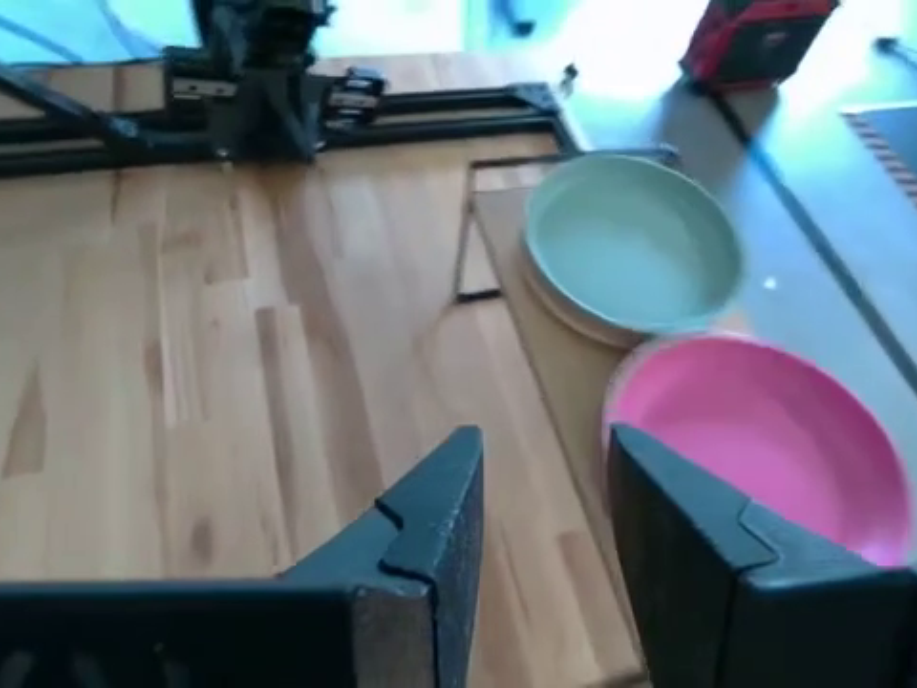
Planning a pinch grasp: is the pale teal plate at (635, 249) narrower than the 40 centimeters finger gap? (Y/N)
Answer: Y.
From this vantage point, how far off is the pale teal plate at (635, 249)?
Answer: 532 millimeters.
